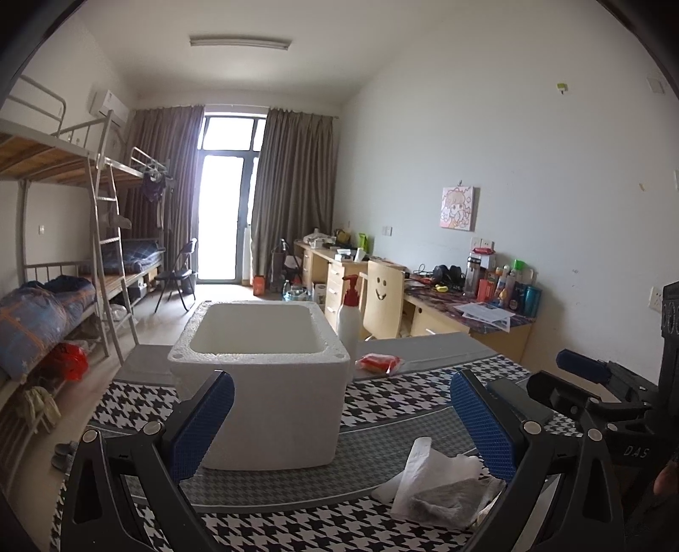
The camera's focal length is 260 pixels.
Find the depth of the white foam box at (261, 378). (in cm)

21.6

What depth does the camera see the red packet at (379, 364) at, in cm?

51.1

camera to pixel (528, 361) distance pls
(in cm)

108.4

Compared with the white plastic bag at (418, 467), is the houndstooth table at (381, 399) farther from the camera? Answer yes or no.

yes

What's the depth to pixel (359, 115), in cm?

287.4

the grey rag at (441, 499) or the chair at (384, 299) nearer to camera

grey rag

